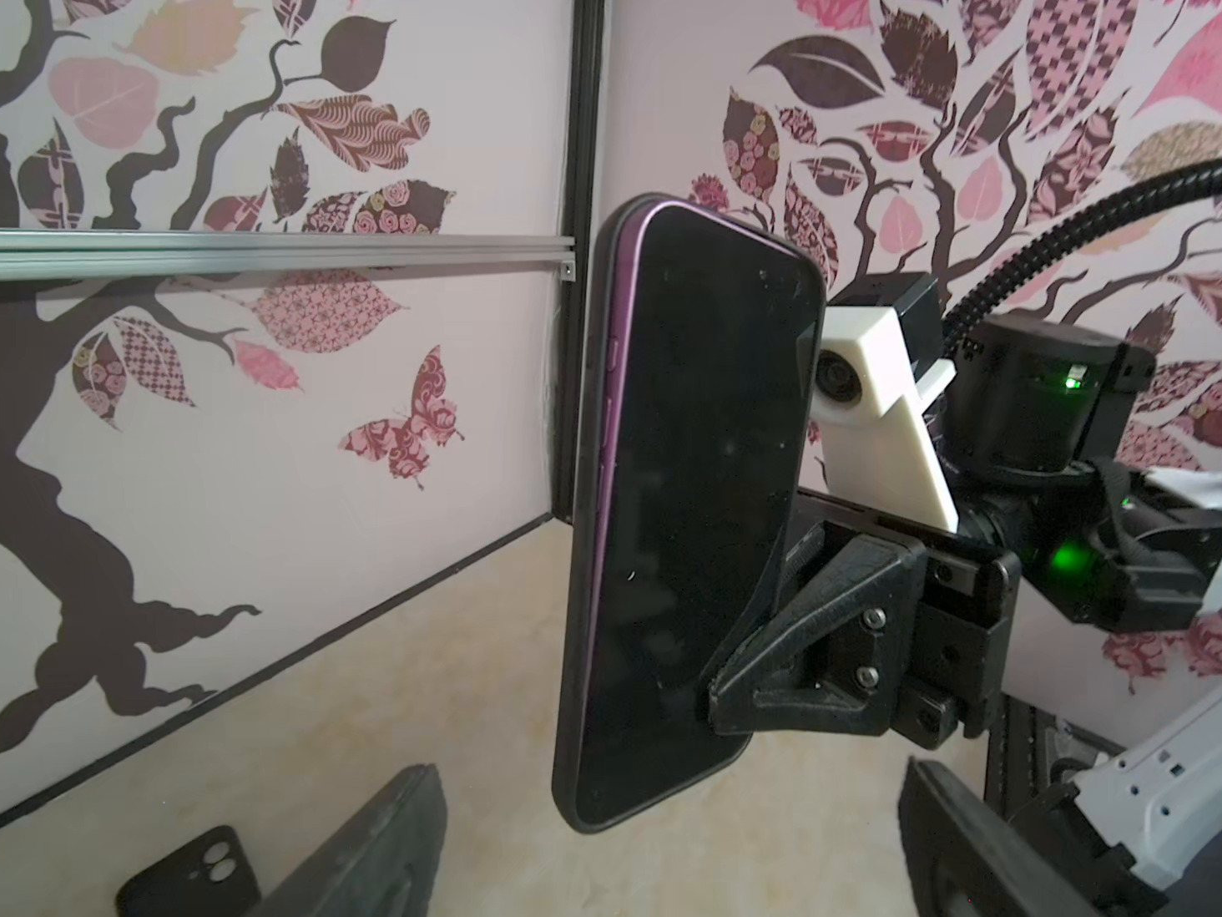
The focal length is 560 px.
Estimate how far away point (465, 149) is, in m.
0.688
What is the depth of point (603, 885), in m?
0.474
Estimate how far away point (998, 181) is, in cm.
59.5
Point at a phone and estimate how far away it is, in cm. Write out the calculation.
Pixel: (712, 297)
Opposite edges: (662, 799), (715, 215)
Span in the image = sqrt((715 - 662)^2 + (799 - 215)^2) = 586 px
Actual span: about 14.8 cm
Depth = focal length * actual span / span in the image = 560 * 14.8 / 586 = 14.1 cm
